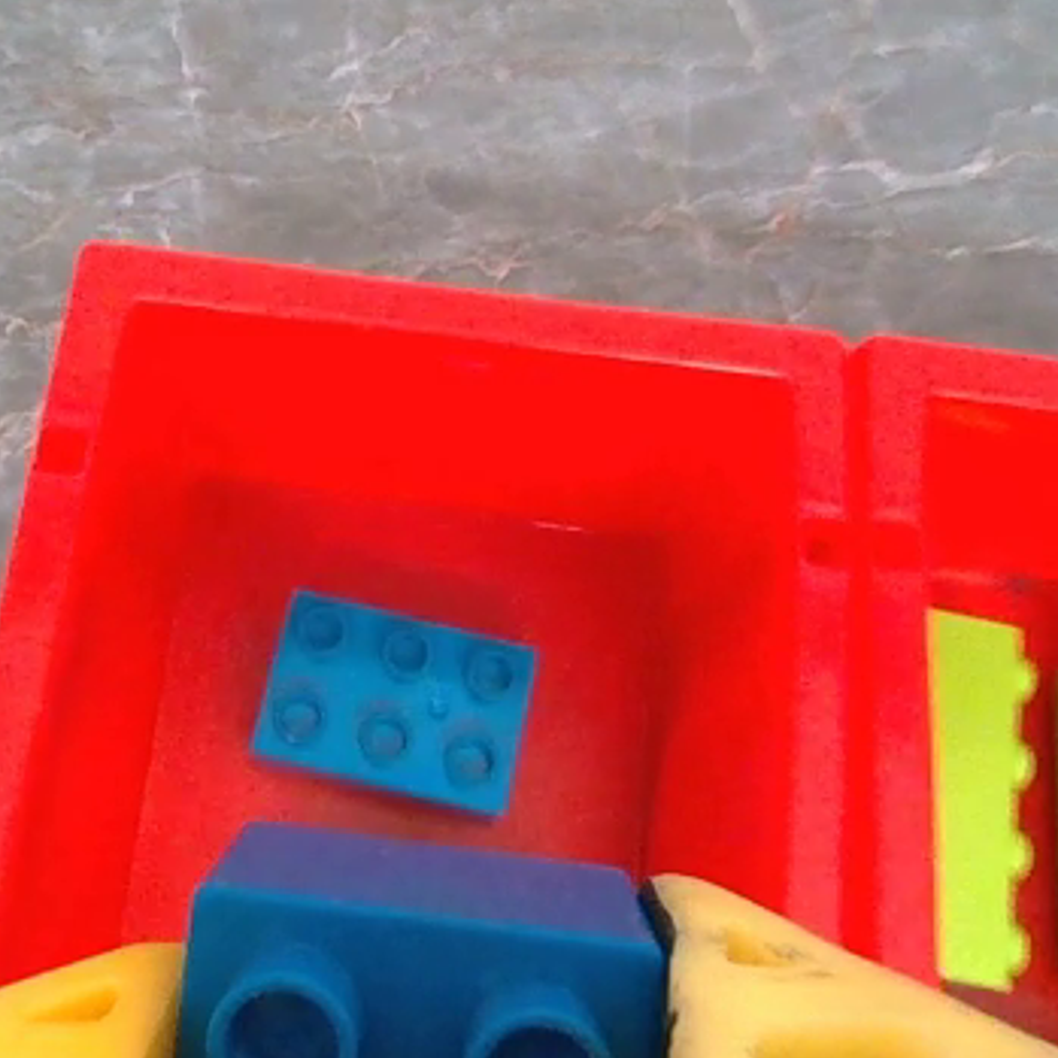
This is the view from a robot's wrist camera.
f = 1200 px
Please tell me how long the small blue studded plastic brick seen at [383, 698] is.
That's around 47 mm.
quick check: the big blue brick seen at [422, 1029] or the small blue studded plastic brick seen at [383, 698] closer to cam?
That would be the big blue brick.
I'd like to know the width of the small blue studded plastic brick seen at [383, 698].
My estimate is 31 mm.
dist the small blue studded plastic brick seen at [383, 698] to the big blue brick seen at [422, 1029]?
The distance is about 141 mm.
